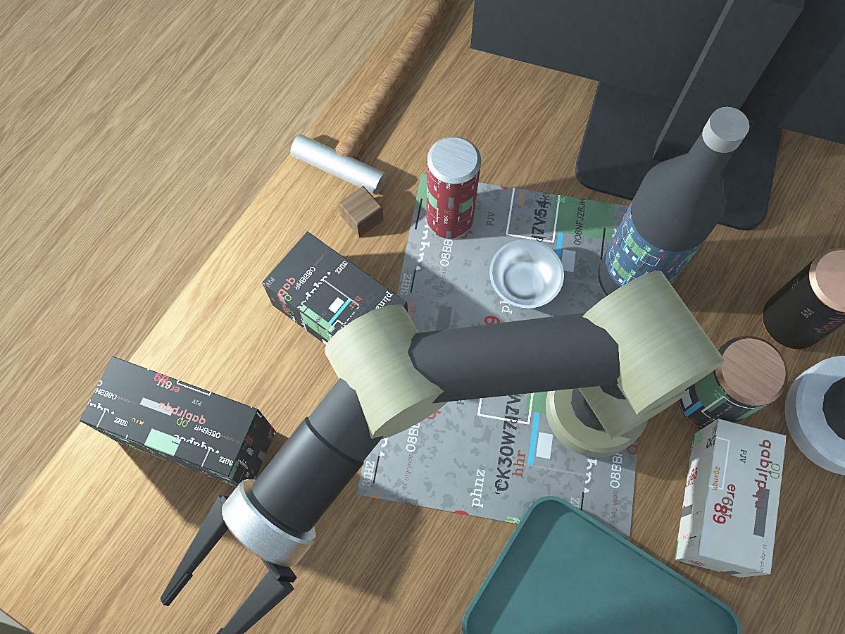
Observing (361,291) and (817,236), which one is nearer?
(361,291)

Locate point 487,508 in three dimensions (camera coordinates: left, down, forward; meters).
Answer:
(-0.065, 0.192, 0.821)

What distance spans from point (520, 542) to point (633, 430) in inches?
6.18

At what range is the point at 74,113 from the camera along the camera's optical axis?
5.595ft

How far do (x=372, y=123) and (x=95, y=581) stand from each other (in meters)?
0.566

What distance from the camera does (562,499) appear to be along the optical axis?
31.87 inches

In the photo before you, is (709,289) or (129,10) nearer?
(709,289)

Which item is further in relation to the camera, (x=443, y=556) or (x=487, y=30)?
(x=487, y=30)

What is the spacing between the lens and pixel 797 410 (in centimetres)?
82.5

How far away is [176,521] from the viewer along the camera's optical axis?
32.18 inches

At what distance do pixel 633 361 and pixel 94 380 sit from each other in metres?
1.185

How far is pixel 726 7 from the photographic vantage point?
73.1 cm

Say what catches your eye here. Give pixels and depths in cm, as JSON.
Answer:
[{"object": "can", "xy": [452, 186], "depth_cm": 80.3}, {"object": "monitor", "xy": [687, 71], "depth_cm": 83.5}]

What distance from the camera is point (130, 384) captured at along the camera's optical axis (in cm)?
76.2

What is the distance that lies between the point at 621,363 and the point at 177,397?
0.403 meters

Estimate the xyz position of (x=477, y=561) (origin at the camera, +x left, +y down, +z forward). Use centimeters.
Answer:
(-5.4, 23.9, 80.6)

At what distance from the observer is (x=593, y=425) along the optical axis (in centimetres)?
80.3

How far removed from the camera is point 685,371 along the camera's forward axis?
1.942 feet
